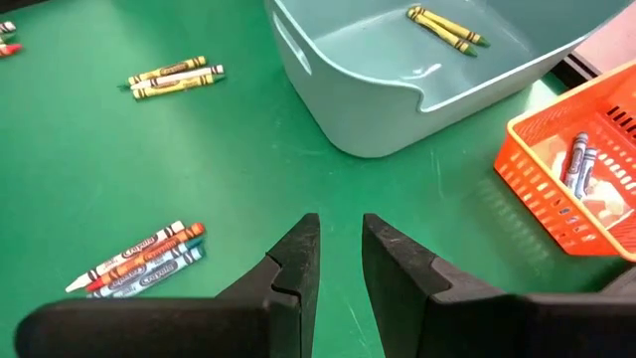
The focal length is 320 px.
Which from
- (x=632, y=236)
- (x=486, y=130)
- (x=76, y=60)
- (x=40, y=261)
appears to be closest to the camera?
(x=632, y=236)

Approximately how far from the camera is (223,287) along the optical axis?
0.240 meters

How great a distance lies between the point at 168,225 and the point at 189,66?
0.169 m

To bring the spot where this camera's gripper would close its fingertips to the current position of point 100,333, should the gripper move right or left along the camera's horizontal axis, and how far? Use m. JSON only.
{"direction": "left", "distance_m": 0.033}

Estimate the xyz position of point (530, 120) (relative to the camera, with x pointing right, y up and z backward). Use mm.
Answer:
(162, 42, -243)

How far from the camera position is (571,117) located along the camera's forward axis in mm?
280

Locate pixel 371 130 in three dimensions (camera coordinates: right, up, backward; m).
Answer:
(0.038, 0.032, -0.226)

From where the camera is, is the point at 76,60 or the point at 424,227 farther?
the point at 76,60

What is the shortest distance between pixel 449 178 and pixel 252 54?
23.5 cm

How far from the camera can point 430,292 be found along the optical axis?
6.0cm

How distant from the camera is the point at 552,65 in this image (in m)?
0.271

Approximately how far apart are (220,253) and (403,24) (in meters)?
0.300

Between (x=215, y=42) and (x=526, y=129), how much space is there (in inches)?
12.36

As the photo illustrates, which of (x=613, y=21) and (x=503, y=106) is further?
(x=613, y=21)

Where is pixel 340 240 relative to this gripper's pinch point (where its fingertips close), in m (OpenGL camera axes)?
(0.008, -0.031, -0.145)

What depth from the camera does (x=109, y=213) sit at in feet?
0.875

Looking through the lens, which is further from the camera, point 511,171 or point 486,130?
point 486,130

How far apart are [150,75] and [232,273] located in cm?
22.1

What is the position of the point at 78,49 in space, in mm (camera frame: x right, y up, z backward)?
(-263, 140, -352)

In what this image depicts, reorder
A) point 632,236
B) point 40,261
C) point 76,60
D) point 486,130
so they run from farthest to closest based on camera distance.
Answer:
point 76,60
point 486,130
point 40,261
point 632,236

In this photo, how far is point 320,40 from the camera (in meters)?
0.337

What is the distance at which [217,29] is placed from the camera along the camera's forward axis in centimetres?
36.3

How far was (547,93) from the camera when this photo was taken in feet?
1.034

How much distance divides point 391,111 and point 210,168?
16.6 cm

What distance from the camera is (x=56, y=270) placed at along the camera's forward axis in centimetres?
24.6

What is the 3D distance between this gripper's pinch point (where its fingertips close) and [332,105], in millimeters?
130

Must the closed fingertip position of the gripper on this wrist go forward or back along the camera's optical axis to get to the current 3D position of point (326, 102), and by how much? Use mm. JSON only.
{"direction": "forward", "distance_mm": 118}
